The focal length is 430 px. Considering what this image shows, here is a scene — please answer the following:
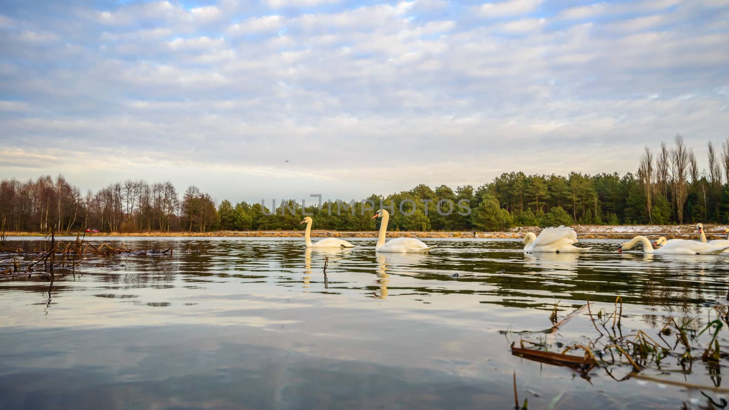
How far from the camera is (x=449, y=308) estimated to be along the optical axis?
15.9 feet

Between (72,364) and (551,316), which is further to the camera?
(551,316)

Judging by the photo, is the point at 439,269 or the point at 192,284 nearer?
the point at 192,284

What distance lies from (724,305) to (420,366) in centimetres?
404

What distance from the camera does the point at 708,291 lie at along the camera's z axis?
6.12m

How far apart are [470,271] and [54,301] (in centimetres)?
741

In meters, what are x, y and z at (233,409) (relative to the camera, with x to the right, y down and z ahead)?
(-0.63, 0.98, 2.07)

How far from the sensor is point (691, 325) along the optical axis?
12.9ft

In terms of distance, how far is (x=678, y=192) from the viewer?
73000 mm

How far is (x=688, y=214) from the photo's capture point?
76.3 meters

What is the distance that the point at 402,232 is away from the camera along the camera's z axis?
72938 mm

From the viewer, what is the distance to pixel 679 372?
8.47 ft

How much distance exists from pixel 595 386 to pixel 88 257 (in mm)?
15906

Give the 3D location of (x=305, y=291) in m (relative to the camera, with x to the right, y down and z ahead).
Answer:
(-0.86, 1.25, 6.26)

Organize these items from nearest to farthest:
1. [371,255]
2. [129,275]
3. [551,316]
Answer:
1. [551,316]
2. [129,275]
3. [371,255]

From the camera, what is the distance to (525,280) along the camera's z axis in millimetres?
7684

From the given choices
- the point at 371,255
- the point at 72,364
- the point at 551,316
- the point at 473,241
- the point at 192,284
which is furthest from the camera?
the point at 473,241

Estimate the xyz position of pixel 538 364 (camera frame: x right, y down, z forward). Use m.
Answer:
(1.12, 1.02, 2.77)

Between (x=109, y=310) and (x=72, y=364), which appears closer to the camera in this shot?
(x=72, y=364)

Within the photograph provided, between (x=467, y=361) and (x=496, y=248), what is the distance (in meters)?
19.1

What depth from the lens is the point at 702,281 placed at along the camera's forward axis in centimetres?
732

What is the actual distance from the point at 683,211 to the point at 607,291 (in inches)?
3460

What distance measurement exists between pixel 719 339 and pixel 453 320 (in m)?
2.11
